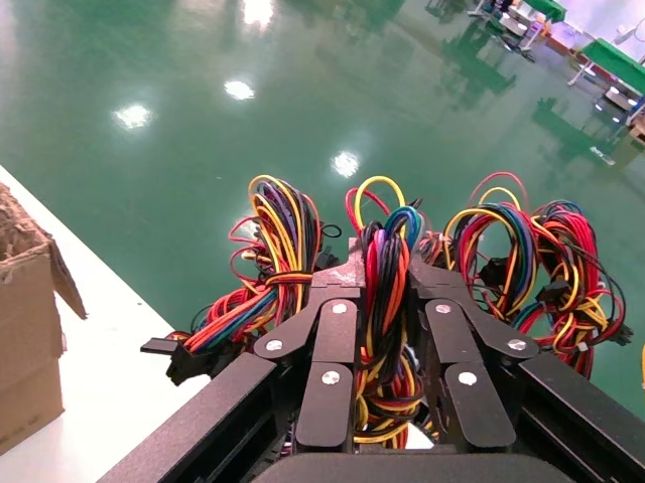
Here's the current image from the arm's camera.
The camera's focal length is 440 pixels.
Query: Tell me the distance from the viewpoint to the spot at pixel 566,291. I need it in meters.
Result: It's 0.255 meters away.
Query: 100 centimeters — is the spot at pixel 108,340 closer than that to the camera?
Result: yes
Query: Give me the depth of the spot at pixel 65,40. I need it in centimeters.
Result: Roughly 199.7 centimeters.
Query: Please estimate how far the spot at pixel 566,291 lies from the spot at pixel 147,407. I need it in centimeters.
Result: I get 42.7 centimeters.
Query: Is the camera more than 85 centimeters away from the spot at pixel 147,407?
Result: no
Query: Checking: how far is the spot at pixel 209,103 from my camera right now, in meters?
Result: Its depth is about 2.038 meters.
